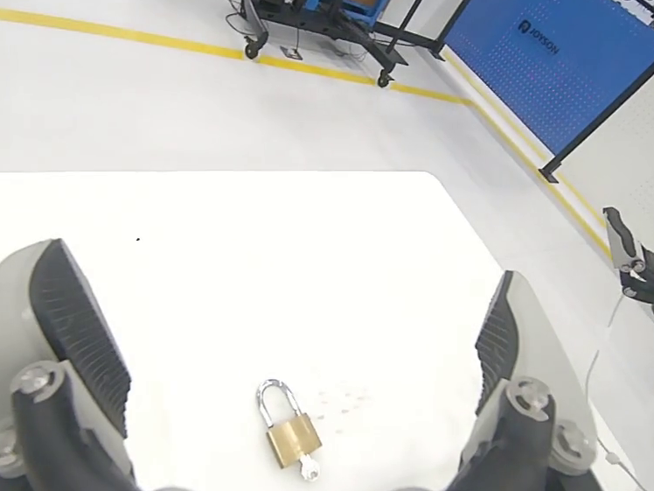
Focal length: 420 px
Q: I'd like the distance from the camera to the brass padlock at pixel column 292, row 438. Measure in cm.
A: The brass padlock at pixel column 292, row 438 is at a depth of 37.4 centimeters.
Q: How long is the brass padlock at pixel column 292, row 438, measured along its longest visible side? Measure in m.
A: The longest side of the brass padlock at pixel column 292, row 438 is approximately 0.097 meters.
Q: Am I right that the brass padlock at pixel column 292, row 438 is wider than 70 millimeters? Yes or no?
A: no
